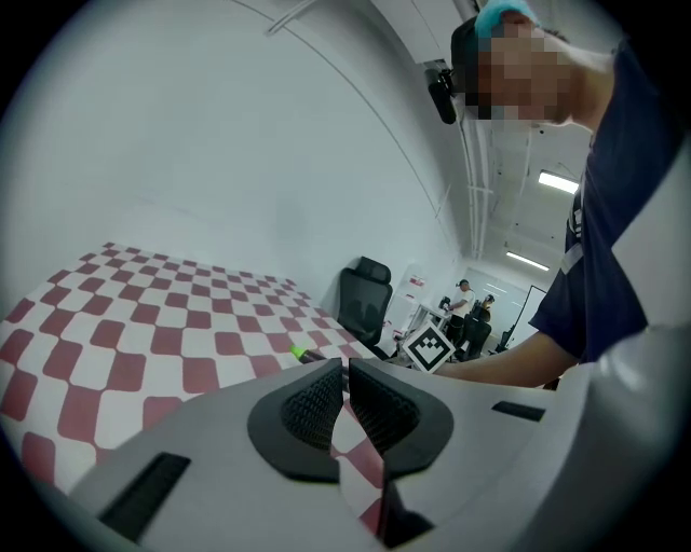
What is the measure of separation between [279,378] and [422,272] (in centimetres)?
227.8

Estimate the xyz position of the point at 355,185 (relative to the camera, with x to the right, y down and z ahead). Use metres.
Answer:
(0.080, -0.631, 1.052)

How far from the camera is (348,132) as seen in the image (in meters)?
0.84

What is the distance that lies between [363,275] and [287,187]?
0.83 meters

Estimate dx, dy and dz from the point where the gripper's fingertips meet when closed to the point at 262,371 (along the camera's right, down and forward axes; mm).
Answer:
(-178, 147, 182)

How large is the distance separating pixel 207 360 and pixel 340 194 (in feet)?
3.50

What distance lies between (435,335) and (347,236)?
3.392ft

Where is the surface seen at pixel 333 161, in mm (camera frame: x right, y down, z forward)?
(-68, -704, 873)

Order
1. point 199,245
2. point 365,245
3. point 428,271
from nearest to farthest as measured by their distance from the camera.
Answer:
1. point 199,245
2. point 365,245
3. point 428,271

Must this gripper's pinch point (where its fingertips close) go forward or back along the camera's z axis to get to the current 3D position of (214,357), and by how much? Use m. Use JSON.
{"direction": "forward", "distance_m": 0.148}

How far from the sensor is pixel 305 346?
0.44 m

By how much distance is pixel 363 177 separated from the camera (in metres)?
1.06

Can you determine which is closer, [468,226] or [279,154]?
[279,154]

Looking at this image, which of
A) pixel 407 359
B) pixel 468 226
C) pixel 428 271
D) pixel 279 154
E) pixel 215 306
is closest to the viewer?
pixel 407 359

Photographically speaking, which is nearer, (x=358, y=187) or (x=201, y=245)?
(x=201, y=245)

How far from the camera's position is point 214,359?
0.831 ft

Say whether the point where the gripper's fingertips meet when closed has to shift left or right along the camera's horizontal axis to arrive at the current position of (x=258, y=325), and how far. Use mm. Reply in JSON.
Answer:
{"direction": "left", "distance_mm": 261}

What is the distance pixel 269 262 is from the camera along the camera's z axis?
0.87 meters

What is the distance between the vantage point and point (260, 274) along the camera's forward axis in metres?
0.86

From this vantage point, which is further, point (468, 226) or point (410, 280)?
point (468, 226)

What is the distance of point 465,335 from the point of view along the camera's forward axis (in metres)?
1.98

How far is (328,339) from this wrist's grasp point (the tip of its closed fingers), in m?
0.46

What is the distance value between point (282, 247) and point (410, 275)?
65.47 inches

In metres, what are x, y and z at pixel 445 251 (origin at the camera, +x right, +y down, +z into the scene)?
(2.034, -0.491, 2.960)

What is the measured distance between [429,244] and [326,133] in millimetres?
2068

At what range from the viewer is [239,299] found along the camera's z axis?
51.8cm

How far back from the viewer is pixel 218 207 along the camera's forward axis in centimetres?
59.6
